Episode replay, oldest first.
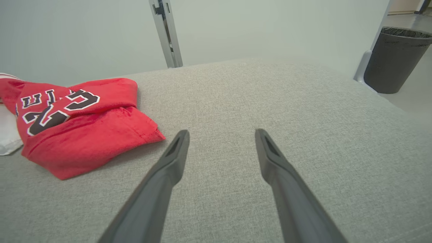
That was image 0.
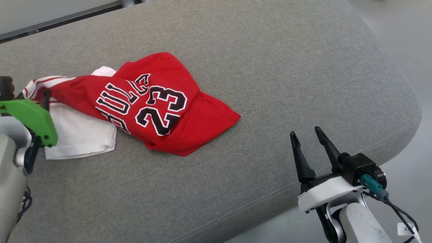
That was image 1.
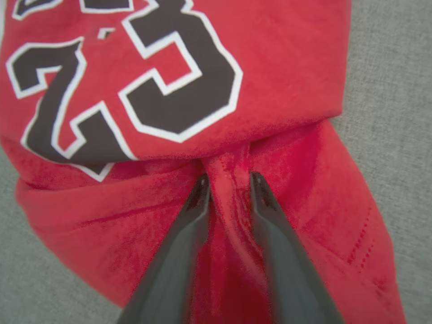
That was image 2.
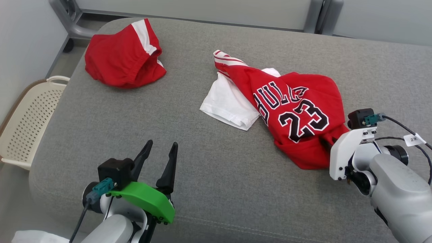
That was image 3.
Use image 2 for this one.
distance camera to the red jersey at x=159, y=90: 8.2 cm
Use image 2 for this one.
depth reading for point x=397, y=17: 13.0 cm
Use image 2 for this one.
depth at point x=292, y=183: 10.1 cm
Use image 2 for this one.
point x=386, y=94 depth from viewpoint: 11.6 cm
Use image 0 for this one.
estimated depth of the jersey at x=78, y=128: 21.0 cm
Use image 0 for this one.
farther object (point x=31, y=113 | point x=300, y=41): Point x=300, y=41
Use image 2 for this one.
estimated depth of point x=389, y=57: 12.2 cm
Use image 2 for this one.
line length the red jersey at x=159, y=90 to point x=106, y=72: 2.2 cm
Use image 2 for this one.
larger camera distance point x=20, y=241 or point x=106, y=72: Point x=20, y=241
